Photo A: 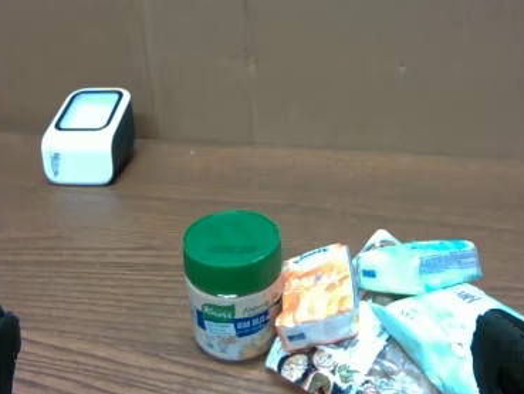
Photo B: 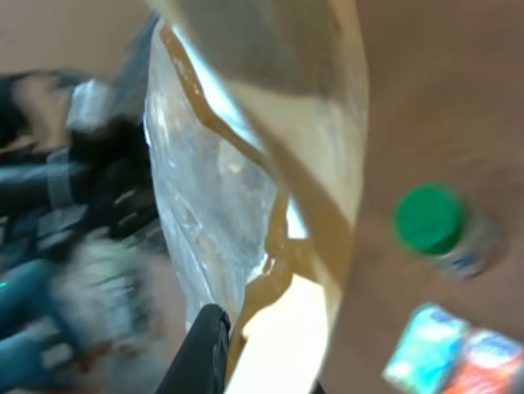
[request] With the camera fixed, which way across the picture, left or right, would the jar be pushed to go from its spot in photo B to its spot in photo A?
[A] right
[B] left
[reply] B
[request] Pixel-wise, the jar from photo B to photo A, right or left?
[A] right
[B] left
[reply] B
